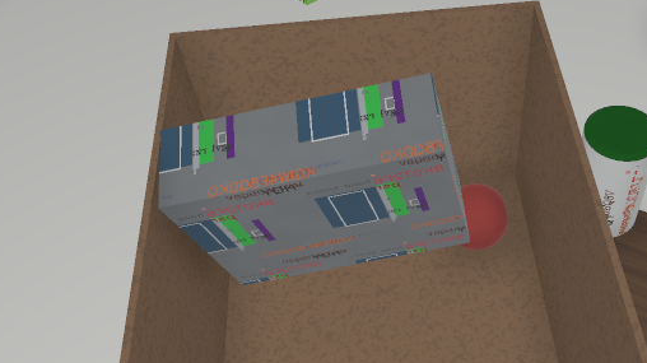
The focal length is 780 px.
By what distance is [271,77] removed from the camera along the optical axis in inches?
26.59

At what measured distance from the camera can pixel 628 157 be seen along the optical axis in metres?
0.632

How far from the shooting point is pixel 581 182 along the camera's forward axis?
0.514m

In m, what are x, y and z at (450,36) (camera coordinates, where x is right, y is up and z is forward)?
(0.106, 0.121, 0.642)

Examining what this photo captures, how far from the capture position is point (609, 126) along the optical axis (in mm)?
654

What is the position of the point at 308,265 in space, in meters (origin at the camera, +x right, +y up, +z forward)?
(-0.012, -0.070, 0.652)

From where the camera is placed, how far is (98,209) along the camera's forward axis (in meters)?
0.828

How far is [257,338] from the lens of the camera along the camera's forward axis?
703 mm

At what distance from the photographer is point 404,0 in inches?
38.97

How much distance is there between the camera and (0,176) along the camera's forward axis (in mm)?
875

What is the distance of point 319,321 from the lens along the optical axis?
0.705m
